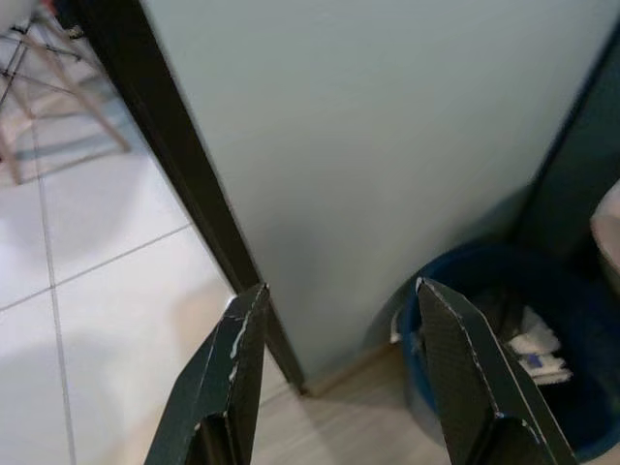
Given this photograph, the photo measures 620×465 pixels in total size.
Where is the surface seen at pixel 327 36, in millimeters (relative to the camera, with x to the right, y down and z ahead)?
(9, -122, 247)

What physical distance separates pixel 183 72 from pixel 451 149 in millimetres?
299

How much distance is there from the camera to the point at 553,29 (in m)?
0.359

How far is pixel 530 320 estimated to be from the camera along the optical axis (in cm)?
65.1

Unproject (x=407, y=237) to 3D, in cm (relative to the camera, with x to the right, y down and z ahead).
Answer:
(12.4, 0.7, 52.5)

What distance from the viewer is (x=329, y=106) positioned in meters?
0.291

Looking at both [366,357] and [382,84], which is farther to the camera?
[366,357]

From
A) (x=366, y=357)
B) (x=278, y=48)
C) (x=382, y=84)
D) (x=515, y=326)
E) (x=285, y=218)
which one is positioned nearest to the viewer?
(x=278, y=48)

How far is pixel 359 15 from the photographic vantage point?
0.248 meters

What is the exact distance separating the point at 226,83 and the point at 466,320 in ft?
0.666

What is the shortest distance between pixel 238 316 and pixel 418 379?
49.8cm

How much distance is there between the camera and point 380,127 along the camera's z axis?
1.109 feet

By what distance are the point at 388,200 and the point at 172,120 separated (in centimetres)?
25.6

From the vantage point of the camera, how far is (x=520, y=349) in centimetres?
63.4

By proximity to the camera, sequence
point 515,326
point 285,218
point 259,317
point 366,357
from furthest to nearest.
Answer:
point 366,357
point 515,326
point 285,218
point 259,317

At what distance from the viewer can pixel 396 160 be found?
15.18 inches

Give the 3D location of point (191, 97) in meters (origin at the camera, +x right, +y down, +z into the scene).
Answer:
(-0.071, -0.079, 0.232)

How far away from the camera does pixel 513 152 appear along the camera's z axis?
1.645 feet

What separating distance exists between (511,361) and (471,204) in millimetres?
511

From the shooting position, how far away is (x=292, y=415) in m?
0.781

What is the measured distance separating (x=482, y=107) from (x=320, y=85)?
0.204 m

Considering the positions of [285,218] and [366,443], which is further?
[366,443]

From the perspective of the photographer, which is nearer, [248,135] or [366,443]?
[248,135]
